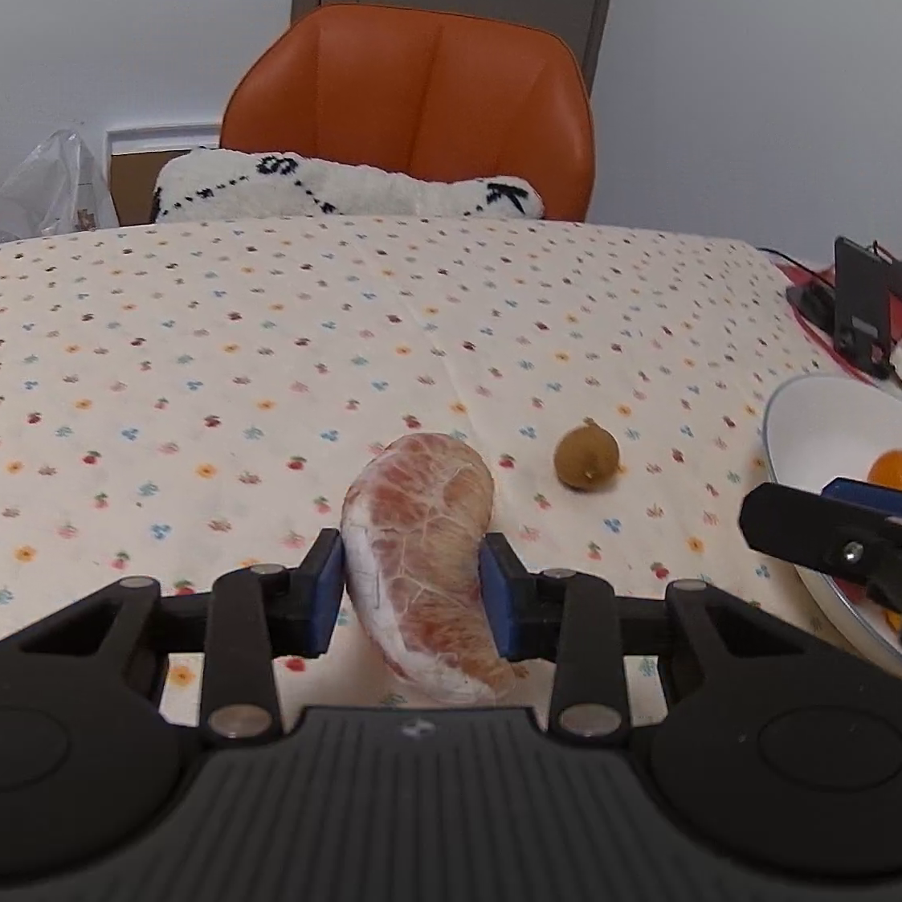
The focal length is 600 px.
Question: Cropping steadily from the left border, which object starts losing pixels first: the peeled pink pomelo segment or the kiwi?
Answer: The peeled pink pomelo segment.

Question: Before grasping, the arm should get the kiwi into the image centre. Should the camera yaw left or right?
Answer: Right.

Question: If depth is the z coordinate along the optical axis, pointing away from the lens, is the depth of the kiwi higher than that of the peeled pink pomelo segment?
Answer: Yes.

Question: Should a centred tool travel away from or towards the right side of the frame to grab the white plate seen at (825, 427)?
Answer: Towards.

